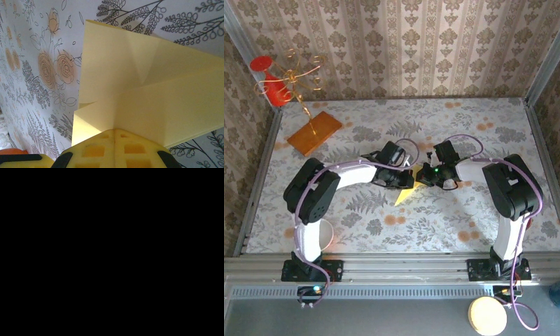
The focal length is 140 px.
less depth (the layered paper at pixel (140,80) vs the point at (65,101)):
The layered paper at pixel (140,80).
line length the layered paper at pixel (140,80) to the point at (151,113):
2 centimetres.
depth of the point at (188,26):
5 centimetres.
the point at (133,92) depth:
7 centimetres.
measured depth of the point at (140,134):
8 centimetres.
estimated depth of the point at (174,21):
5 centimetres.
